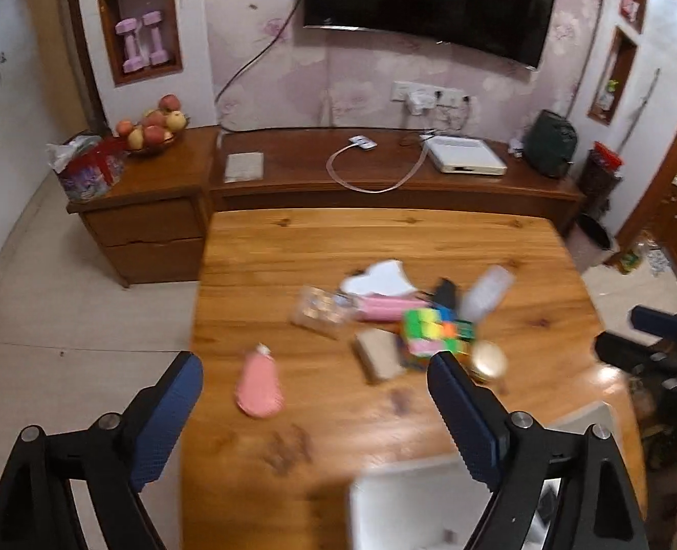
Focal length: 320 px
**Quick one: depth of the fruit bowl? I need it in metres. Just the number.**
0.779

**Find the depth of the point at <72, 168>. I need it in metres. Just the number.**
0.604

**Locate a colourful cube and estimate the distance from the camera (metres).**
<428, 332>, 0.311 metres

